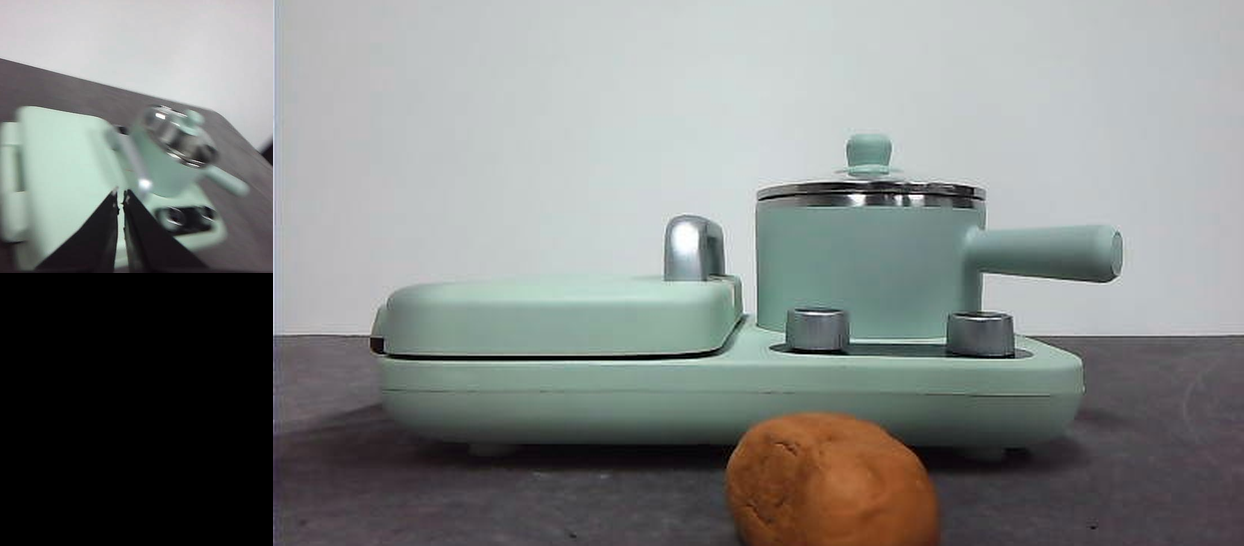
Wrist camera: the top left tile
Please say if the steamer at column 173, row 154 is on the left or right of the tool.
right
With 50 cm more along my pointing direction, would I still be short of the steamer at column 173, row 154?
no
